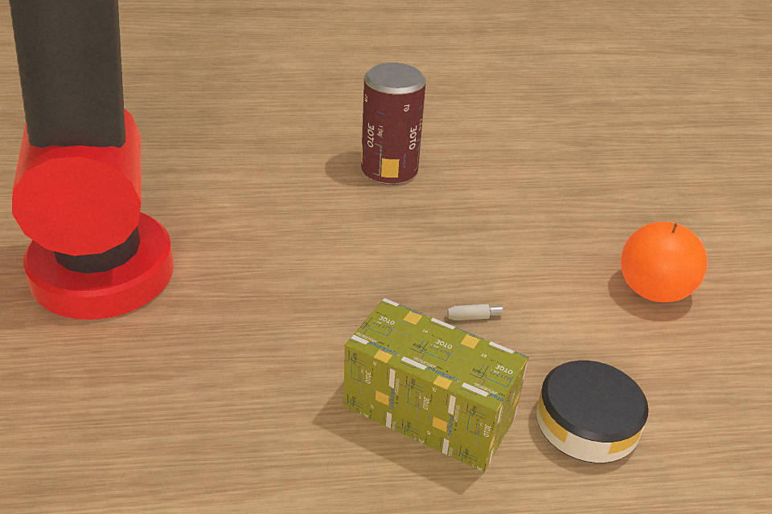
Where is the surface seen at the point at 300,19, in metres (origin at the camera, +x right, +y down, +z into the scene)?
(-0.131, -0.363, 1.270)

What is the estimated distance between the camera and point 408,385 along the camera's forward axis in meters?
0.63

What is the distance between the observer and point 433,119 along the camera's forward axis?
1.06 metres

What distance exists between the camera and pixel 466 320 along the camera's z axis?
30.58 inches

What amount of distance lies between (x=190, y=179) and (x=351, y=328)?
295mm

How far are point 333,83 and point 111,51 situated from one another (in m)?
0.50

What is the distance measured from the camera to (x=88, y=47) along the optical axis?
62.3 cm

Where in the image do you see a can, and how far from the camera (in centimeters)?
(592, 411), 65.3 centimeters

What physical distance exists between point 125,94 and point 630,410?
748mm

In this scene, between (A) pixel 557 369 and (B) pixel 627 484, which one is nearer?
(B) pixel 627 484

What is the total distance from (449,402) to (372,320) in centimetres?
9.3

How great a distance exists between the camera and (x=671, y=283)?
76.5 centimetres

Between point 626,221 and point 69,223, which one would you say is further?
point 626,221

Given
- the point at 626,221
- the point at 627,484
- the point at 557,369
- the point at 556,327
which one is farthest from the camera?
the point at 626,221

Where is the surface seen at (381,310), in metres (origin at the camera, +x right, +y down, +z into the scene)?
(-0.004, 0.043, 0.673)

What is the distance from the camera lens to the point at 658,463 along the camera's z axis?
66.0 centimetres

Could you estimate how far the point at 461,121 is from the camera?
3.468 feet

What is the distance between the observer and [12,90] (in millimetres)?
1064
